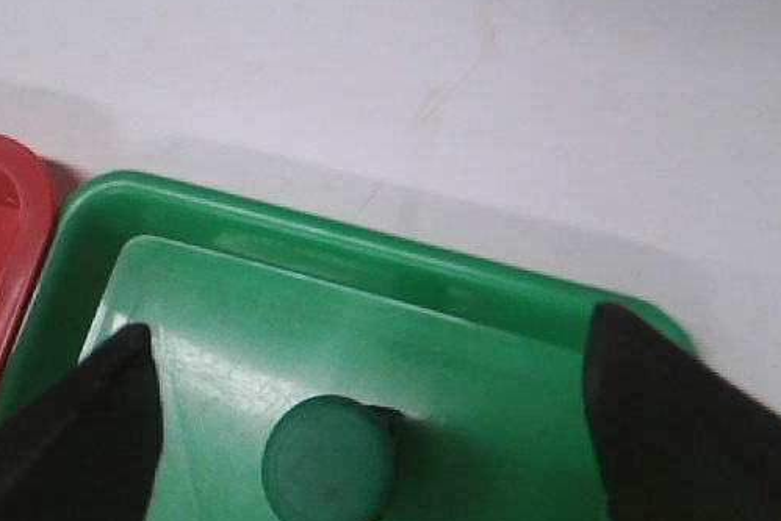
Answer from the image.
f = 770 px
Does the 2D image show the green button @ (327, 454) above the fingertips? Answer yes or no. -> No.
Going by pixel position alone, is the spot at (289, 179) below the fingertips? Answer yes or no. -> No.
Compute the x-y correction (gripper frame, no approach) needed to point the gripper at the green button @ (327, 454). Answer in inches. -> It's 0.5 in to the left and 3.3 in down in the gripper's frame.
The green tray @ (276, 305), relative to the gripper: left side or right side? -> For the green tray @ (276, 305), it's left.
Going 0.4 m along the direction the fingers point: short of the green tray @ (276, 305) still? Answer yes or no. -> no
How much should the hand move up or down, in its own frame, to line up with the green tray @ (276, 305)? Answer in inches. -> The TCP, moving up or down in the tool frame to center on the green tray @ (276, 305), needs to go 3.6 in down.
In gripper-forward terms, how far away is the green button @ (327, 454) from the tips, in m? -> I'd say 0.077 m.
